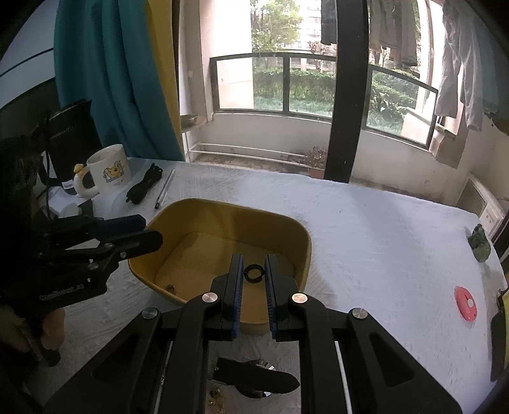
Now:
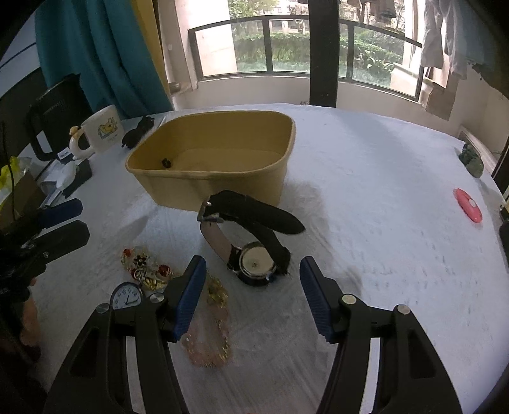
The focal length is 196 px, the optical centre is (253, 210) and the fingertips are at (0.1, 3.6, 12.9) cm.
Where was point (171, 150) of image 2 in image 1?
[177, 233]
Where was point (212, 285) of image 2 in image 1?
[213, 392]
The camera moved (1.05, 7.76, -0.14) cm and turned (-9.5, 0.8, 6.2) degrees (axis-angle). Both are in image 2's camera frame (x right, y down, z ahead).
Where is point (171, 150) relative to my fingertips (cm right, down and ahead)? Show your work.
In image 1: (177, 233)
Lens distortion: too large to triangulate
Depth by eye ~ 23.0 cm
Right of the camera ~ -10.6 cm
Down from the camera ~ -7.8 cm
From the fingertips = (right, down, depth) - fingertips = (-10.6, -7.8, 23.0) - (0.1, 3.6, 12.9) = (-10.7, -11.4, 10.1) cm
If I closed now, would that point be between the fingertips? no
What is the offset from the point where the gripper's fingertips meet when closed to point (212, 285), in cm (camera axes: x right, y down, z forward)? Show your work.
In image 1: (213, 392)
Lens distortion: too large to triangulate
Depth by eye ~ 13.1 cm
Right of the camera ~ -3.0 cm
Down from the camera ~ 5.3 cm
From the fingertips = (right, down, depth) - fingertips = (-3.0, 5.3, 13.1) - (0.1, 3.6, 12.9) = (-3.1, 1.7, 0.2) cm
If I closed now, would that point be between the fingertips? maybe
